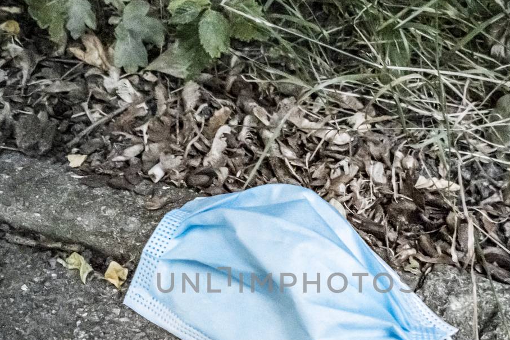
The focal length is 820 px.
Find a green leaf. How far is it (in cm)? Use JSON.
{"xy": [136, 36], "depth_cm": 51.4}
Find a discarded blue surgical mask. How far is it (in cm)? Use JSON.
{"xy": [297, 299], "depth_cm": 40.4}
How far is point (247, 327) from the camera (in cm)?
42.0
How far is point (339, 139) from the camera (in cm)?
49.9
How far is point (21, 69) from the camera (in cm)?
52.4
